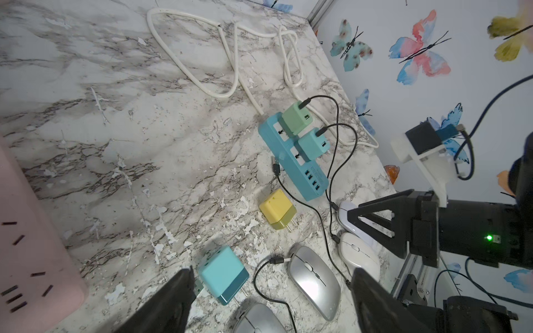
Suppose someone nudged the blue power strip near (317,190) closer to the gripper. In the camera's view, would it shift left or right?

left

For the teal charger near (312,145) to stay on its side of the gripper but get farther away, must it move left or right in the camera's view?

right

